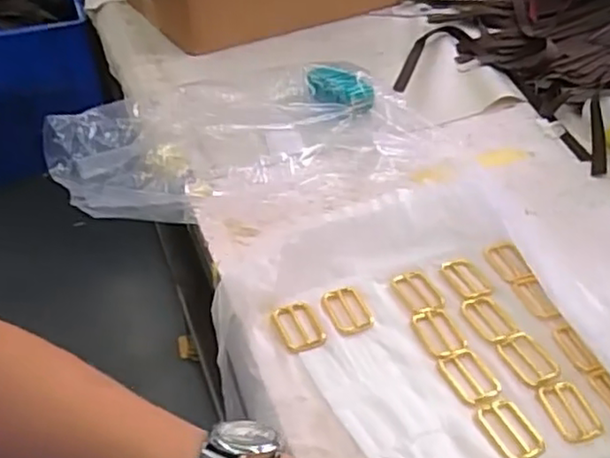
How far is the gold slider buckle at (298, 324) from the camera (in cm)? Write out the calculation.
Edges: (286, 304), (309, 350)
Actual size ≈ 3.9 cm
Size in pixels = √((309 − 286)² + (350 − 304)²) = 51 px
Focal length ≈ 660 px
Distance = focal length × actual size ÷ size in pixels = 660 × 3.9 ÷ 51 = 50.5 cm
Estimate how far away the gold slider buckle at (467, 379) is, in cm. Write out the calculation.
Edges: (449, 354), (489, 402)
Actual size ≈ 4.5 cm
Size in pixels = √((489 − 449)² + (402 − 354)²) = 62 px
Distance = focal length × actual size ÷ size in pixels = 660 × 4.5 ÷ 62 = 47.9 cm
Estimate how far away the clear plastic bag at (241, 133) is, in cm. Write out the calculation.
Edges: (54, 180), (427, 122)
Actual size ≈ 38.4 cm
Size in pixels = √((427 − 54)² + (180 − 122)²) = 377 px
Distance = focal length × actual size ÷ size in pixels = 660 × 38.4 ÷ 377 = 67.2 cm
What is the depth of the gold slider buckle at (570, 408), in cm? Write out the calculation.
Edges: (550, 383), (589, 440)
Actual size ≈ 4.7 cm
Size in pixels = √((589 − 550)² + (440 − 383)²) = 69 px
Distance = focal length × actual size ÷ size in pixels = 660 × 4.7 ÷ 69 = 45.0 cm
